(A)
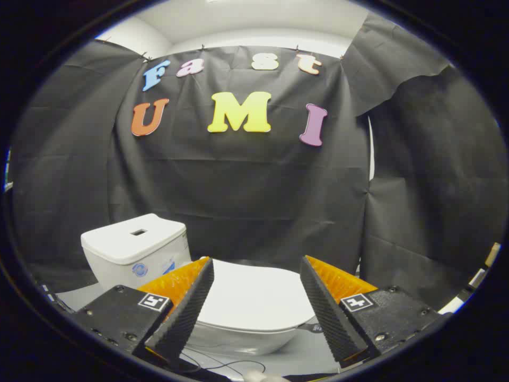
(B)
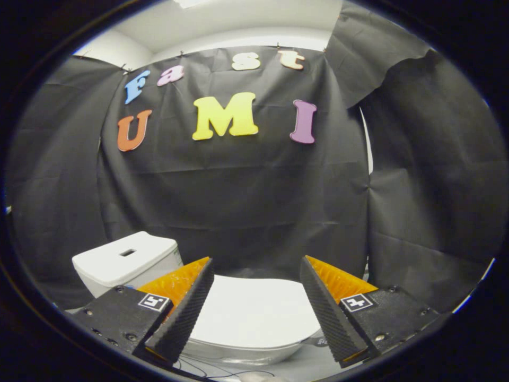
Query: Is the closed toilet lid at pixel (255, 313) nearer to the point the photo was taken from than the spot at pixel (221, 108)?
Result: yes
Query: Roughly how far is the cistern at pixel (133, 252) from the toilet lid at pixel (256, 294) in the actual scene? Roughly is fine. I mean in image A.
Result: Straight line: 39 centimetres.
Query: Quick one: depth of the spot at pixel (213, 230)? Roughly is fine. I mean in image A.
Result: Estimated at 111 centimetres.
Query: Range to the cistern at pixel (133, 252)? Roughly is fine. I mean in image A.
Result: Approximately 30 centimetres.
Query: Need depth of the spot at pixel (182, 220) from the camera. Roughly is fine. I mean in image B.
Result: Maybe 103 centimetres.
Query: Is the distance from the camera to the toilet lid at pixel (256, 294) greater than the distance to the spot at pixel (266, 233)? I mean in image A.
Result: no
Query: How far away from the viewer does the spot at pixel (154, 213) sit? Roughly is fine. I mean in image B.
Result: It's about 102 centimetres away.
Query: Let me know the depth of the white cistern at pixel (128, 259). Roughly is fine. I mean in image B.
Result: The white cistern at pixel (128, 259) sits about 32 centimetres away.
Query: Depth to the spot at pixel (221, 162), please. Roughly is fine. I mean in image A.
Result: Its depth is about 102 centimetres.
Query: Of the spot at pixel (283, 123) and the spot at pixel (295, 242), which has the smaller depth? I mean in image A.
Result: Closer: the spot at pixel (283, 123)
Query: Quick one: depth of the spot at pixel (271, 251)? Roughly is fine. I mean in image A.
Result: Roughly 113 centimetres from the viewpoint.
